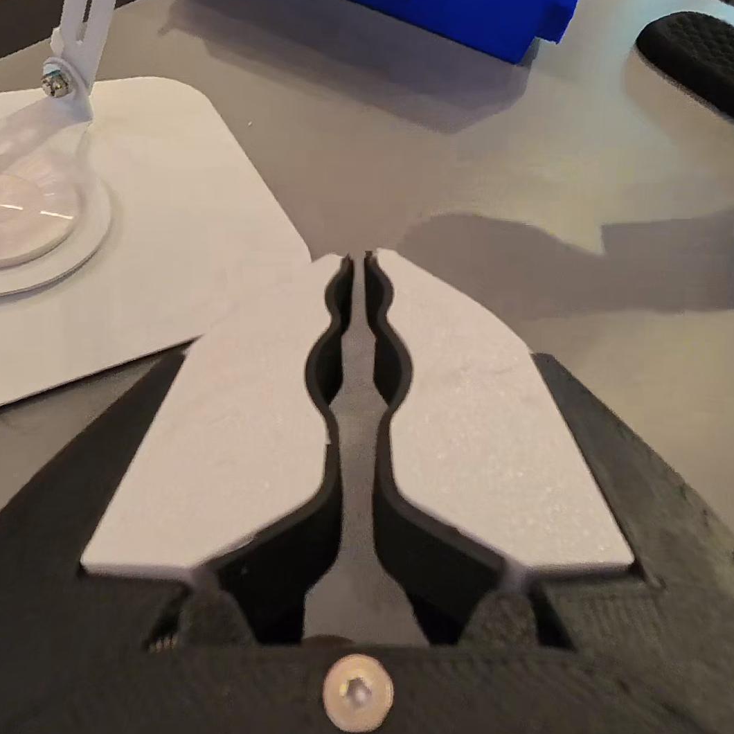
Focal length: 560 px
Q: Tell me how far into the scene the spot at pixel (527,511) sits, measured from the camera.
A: It's about 7.2 centimeters away.
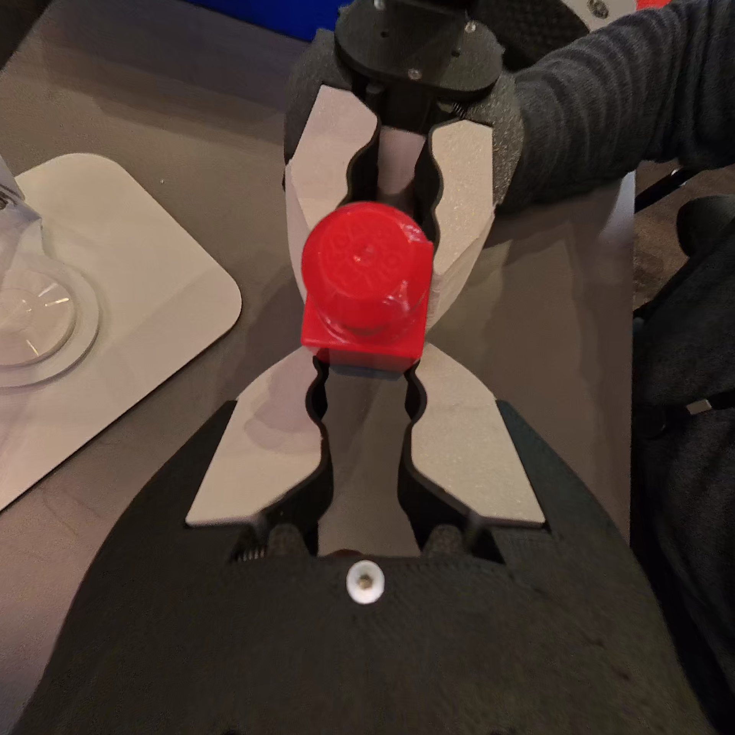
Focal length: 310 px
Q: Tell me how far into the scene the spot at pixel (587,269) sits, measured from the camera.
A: It's about 31.8 centimeters away.
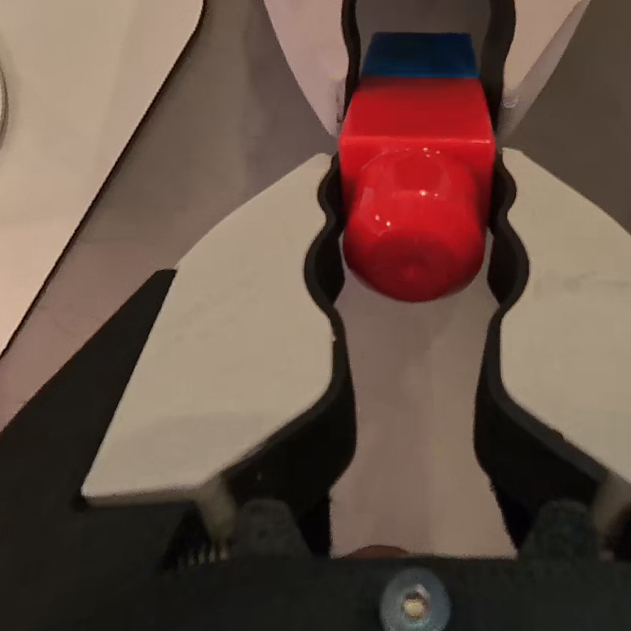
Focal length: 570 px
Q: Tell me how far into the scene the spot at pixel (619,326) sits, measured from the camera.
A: It's about 7.7 centimeters away.
